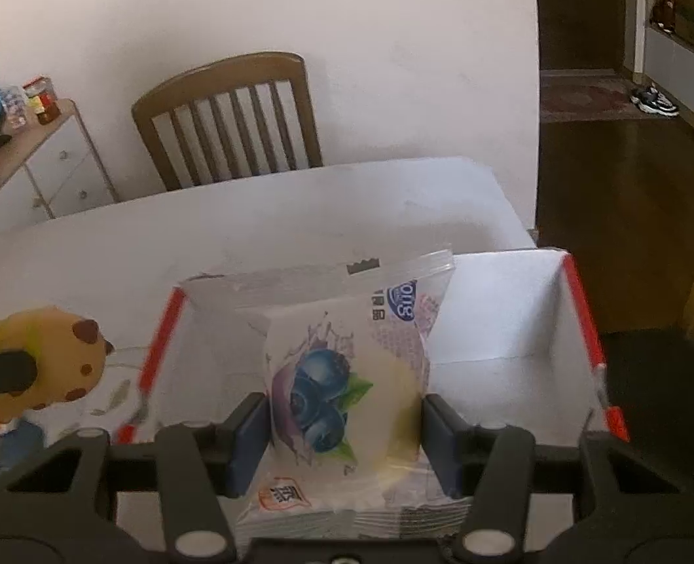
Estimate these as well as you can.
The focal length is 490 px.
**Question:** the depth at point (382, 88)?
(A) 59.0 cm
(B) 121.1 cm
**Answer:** B

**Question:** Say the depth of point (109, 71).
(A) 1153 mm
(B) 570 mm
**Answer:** A

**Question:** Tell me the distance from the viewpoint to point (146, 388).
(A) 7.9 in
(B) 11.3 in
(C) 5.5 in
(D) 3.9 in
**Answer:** B

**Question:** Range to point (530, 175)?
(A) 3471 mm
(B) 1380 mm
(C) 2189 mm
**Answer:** B

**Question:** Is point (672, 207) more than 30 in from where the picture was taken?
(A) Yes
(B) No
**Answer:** A

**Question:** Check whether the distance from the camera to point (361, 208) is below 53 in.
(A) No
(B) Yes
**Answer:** B

